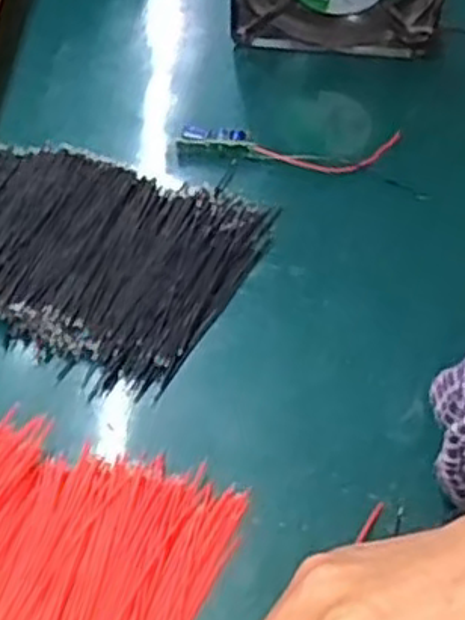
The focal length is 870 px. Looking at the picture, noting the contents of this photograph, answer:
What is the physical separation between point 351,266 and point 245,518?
139mm

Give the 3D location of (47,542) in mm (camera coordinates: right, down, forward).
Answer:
(-69, 86, 337)

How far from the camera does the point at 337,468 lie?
369 millimetres

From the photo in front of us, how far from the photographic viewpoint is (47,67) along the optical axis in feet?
1.670

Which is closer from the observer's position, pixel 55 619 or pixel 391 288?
pixel 55 619

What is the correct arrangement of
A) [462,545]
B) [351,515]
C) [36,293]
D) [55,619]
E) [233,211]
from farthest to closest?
[233,211]
[36,293]
[351,515]
[55,619]
[462,545]

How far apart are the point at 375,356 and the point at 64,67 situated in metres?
0.259

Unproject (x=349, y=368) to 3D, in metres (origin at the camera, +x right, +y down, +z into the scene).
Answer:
(0.053, 0.026, 0.395)

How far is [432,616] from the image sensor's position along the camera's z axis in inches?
9.95

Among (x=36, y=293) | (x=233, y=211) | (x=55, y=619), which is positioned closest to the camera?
(x=55, y=619)

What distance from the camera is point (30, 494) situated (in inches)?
13.70

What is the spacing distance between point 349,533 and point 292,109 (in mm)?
286

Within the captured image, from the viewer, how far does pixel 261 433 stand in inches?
14.85

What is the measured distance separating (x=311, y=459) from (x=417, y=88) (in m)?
0.261

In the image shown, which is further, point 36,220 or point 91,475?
point 36,220

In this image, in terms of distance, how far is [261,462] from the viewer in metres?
0.369

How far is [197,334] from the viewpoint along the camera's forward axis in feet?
1.315

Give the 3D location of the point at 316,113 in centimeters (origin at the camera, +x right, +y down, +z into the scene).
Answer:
(5.3, -12.4, 54.1)

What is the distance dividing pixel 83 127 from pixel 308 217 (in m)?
0.136

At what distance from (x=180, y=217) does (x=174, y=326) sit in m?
0.063

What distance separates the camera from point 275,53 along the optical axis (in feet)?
1.692

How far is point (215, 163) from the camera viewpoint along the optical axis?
46.6cm

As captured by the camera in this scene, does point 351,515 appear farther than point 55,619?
Yes
